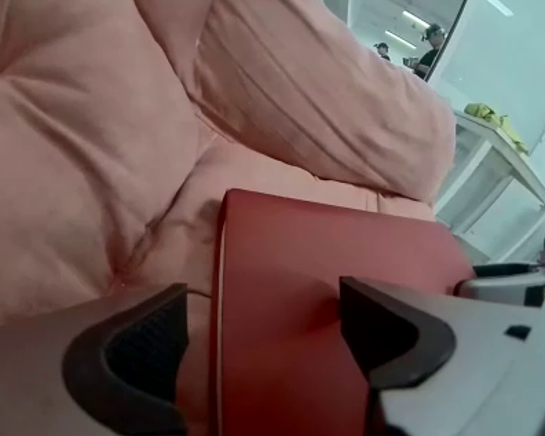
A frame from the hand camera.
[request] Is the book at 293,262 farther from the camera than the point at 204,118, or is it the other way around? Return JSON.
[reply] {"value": "point at 204,118"}
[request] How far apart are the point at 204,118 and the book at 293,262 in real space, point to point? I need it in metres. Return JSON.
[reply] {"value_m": 0.155}
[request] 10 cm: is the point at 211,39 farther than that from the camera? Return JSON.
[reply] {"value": true}
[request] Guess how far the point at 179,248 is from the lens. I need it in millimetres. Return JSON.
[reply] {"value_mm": 141}
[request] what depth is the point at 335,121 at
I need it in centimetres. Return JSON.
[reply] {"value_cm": 17.8}
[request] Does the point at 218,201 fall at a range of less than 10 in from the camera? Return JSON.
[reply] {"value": true}
